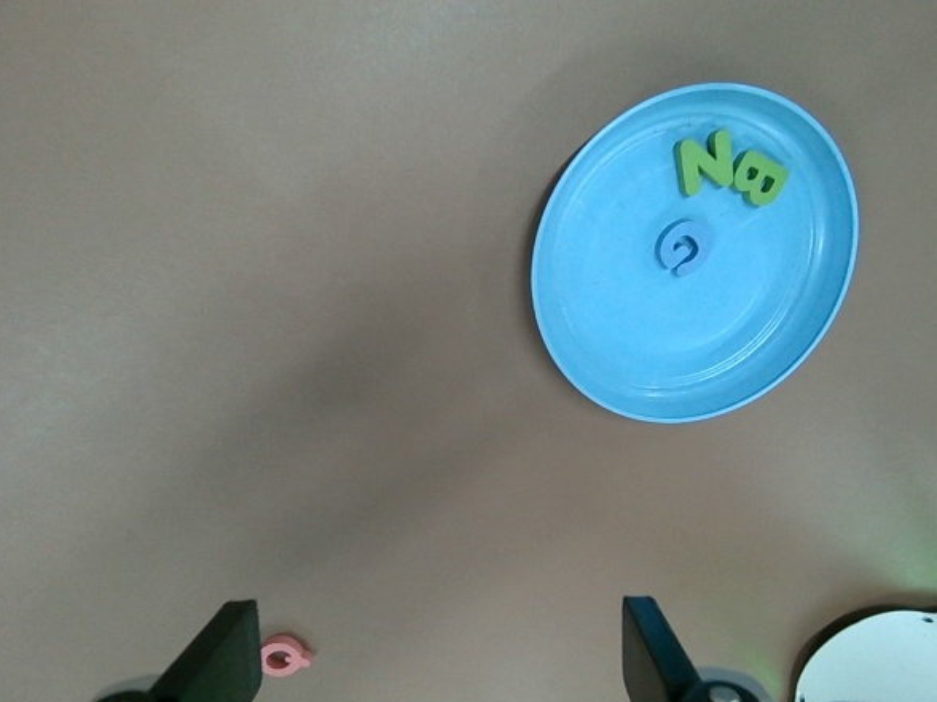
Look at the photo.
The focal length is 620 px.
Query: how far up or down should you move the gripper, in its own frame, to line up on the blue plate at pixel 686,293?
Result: up: 9.0 centimetres
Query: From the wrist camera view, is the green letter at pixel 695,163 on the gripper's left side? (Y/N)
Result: N
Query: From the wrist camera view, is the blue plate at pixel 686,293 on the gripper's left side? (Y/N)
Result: N
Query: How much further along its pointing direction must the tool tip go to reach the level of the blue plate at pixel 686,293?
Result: 23.2 centimetres
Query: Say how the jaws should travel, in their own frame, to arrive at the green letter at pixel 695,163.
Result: right: 13.4 centimetres, up: 16.3 centimetres, forward: 20.3 centimetres
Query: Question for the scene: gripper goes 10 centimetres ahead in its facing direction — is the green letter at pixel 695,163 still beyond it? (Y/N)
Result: Y
